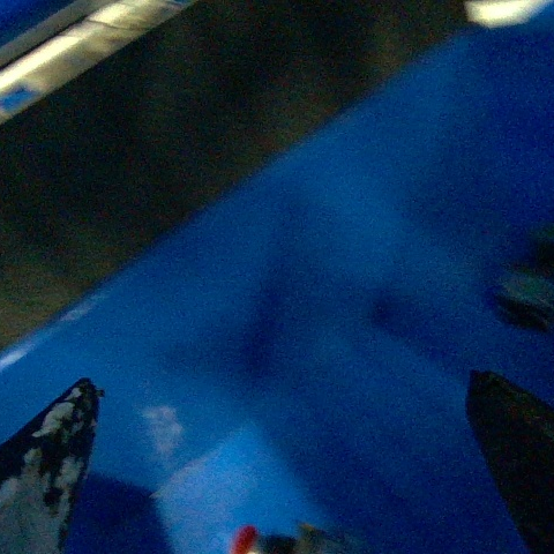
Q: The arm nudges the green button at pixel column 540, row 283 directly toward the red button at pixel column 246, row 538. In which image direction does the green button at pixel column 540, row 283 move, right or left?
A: left
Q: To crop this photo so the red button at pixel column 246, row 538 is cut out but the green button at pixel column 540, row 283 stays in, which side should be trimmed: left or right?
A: left
